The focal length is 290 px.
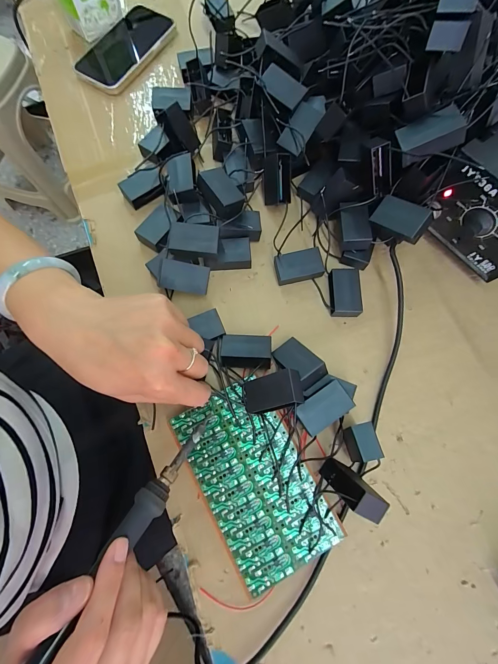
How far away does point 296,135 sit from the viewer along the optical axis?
308mm

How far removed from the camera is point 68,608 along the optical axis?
0.167 metres

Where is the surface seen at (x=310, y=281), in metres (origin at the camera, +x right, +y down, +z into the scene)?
(0.067, -0.055, 0.320)

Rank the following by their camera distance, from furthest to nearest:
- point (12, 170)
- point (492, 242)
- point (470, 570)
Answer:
1. point (12, 170)
2. point (492, 242)
3. point (470, 570)

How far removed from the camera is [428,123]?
258 millimetres

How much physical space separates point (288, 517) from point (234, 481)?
2.17 inches

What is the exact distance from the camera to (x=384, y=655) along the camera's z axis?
0.236m

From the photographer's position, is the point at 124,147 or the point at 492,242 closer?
the point at 492,242

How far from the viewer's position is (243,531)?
251 mm

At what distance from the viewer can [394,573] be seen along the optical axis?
0.827 ft

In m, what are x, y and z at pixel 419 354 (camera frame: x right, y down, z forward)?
(0.176, 0.023, 0.305)

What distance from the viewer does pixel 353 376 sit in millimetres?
297

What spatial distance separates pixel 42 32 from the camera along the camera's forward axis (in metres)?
0.411

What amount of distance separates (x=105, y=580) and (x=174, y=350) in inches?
5.59

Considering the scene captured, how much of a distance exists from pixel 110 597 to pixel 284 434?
0.163 m

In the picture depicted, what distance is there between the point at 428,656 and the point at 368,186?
1.365 ft

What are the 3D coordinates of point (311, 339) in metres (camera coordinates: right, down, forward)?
(0.065, 0.008, 0.308)

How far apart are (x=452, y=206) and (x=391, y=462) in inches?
10.11

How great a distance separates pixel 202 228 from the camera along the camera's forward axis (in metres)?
0.300

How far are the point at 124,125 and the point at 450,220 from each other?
398 millimetres

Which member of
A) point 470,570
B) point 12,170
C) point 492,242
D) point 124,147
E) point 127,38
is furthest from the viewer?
point 12,170

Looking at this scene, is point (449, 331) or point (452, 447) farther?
point (449, 331)

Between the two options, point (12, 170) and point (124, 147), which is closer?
point (124, 147)
